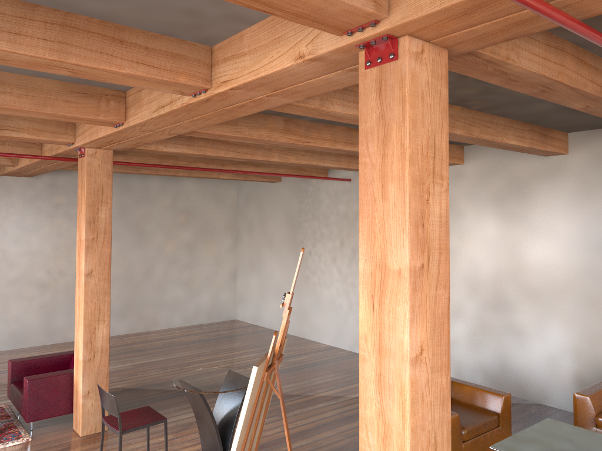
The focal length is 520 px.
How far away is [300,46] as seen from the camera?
2589 millimetres

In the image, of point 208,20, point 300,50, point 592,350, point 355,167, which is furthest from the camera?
point 355,167

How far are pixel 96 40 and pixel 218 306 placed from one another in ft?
31.7

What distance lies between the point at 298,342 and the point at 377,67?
8211 mm

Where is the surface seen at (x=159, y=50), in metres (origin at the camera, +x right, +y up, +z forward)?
(-0.83, 0.89, 3.06)

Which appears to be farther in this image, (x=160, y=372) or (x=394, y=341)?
(x=160, y=372)

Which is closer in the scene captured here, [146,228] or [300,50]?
[300,50]

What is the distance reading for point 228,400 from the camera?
15.1 feet

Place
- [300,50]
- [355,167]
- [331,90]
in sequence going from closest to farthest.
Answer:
1. [300,50]
2. [331,90]
3. [355,167]

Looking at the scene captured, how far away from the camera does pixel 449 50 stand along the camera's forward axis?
242cm

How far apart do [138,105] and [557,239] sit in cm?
518

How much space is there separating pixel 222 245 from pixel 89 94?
8.00m

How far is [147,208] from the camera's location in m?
10.9

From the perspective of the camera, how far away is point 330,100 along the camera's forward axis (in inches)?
154

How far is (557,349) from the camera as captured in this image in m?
6.42

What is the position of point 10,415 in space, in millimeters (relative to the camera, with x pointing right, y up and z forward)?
(-3378, -2494, 6063)

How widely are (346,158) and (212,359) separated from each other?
3980 millimetres

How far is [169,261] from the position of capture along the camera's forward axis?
11173 millimetres

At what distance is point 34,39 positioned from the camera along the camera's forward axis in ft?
8.66

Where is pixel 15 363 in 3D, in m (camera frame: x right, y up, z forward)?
(-3.41, -1.94, 6.23)

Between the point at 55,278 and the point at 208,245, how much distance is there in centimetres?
325

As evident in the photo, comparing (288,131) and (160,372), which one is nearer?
(288,131)

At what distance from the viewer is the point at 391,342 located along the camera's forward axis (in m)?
2.23
